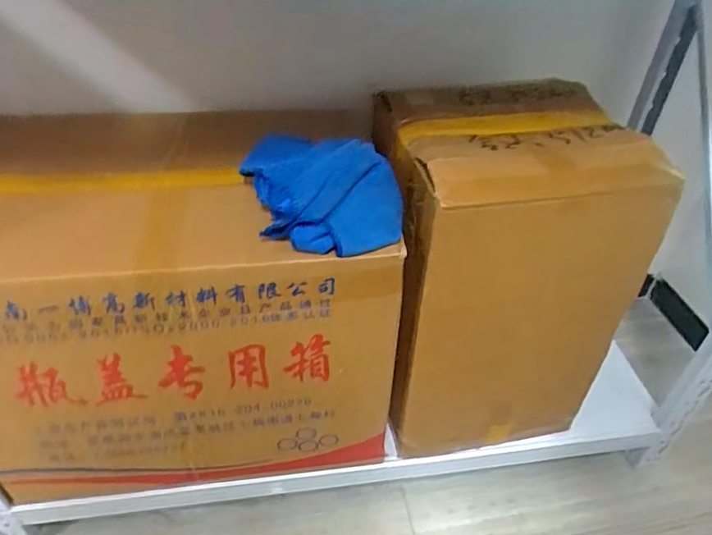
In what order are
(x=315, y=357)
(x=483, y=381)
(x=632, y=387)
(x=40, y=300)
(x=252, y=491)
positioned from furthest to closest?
1. (x=632, y=387)
2. (x=252, y=491)
3. (x=483, y=381)
4. (x=315, y=357)
5. (x=40, y=300)

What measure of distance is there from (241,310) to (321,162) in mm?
196

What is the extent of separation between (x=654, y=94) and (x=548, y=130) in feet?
1.426

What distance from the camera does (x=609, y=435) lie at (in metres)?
1.017

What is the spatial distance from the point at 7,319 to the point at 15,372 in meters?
0.093

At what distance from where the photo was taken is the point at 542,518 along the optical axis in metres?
1.029

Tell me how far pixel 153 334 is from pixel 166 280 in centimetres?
8.8

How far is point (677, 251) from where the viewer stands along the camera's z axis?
1.384 m

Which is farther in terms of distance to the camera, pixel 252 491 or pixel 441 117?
pixel 252 491

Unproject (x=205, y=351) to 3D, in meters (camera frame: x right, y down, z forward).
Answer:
(-0.186, 0.104, 0.687)

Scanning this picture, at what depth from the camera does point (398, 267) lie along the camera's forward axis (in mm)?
647

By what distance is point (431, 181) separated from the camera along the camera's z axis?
2.043 feet

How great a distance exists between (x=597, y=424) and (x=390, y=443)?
15.51 inches

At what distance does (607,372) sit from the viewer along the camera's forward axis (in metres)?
1.023

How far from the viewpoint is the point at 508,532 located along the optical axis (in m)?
1.005

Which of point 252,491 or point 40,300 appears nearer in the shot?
point 40,300

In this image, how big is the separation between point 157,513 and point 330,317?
1.876ft

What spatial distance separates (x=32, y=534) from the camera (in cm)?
92.6

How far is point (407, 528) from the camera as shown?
1000 millimetres

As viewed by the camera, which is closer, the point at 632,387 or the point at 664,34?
the point at 664,34

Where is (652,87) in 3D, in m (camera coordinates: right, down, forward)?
(0.534, -0.324, 1.002)

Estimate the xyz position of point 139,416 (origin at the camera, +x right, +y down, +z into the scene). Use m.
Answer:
(-0.292, 0.201, 0.749)

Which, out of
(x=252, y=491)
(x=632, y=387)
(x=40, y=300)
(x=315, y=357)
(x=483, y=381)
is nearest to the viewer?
(x=40, y=300)
